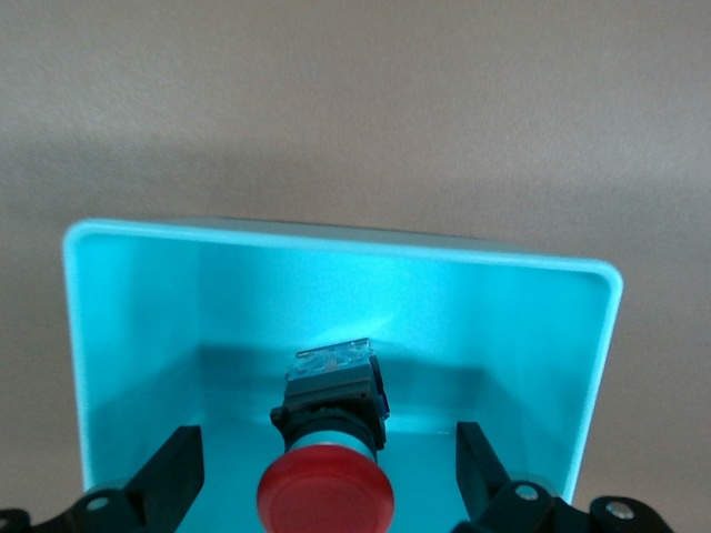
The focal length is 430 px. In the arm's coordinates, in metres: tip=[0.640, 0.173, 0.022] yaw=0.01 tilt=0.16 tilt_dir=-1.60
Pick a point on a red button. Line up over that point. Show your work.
Red button: at (324, 498)
Where the gripper would land: (331, 434)
Offset right in the image ≈ 0.001 m
Offset up in the image ≈ 0.007 m, after correcting for the viewing angle (in raw pixels, the point is below the landing spot)
Image right, in the arm's axes = (cos(yaw), sin(yaw)) = (cos(0.01), sin(0.01)) = (1.000, 0.010)
Image up, in the arm's axes = (-sin(yaw), cos(yaw)) = (-0.010, 1.000)
Move = offset right * image right + offset up * image up = 0.001 * (1.000, 0.010) + 0.007 * (-0.010, 1.000) = (0.001, 0.007) m
Goal = tip + move = (0.640, 0.173) + (0.001, 0.007) = (0.641, 0.180) m
Distance to move = sqrt(0.001^2 + 0.007^2) = 0.007 m
Lined up already (within 0.02 m)? 0.007 < 0.02, so yes
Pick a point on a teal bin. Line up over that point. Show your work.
Teal bin: at (334, 250)
Where the gripper would land: (331, 434)
Offset right in the image ≈ 0.005 m
Offset up in the image ≈ 0.075 m
Image right, in the arm's axes = (cos(yaw), sin(yaw)) = (cos(0.01), sin(0.01)) = (1.000, 0.010)
Image up, in the arm's axes = (-sin(yaw), cos(yaw)) = (-0.010, 1.000)
Move = offset right * image right + offset up * image up = 0.005 * (1.000, 0.010) + 0.075 * (-0.010, 1.000) = (0.004, 0.075) m
Goal = tip + move = (0.640, 0.173) + (0.004, 0.075) = (0.644, 0.248) m
Distance to move = sqrt(0.004^2 + 0.075^2) = 0.075 m
Lined up already (within 0.02 m)? 0.075 >= 0.02, so no
